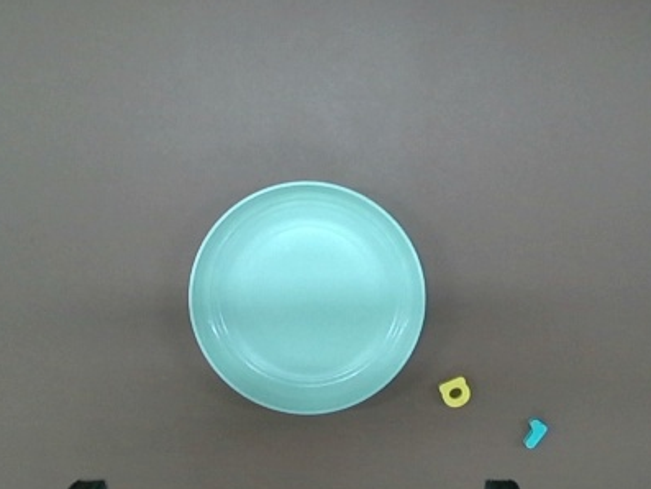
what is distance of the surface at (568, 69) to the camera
54 centimetres
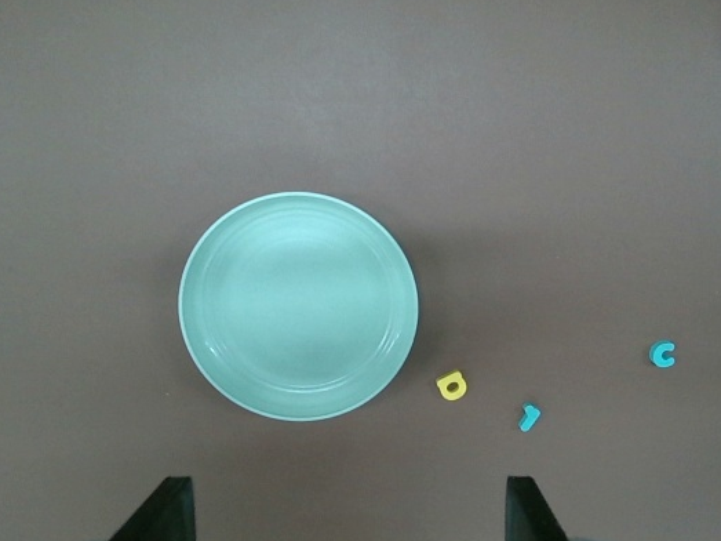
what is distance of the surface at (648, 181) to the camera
46 centimetres
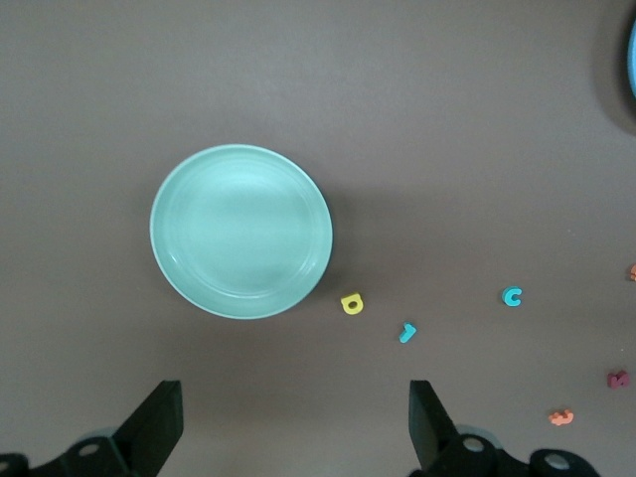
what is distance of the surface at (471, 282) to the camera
48 centimetres
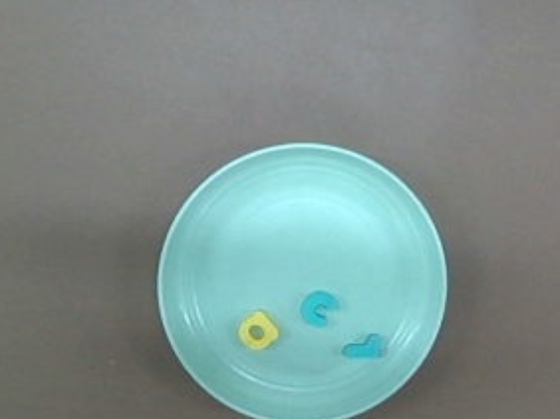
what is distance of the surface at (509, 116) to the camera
54 centimetres
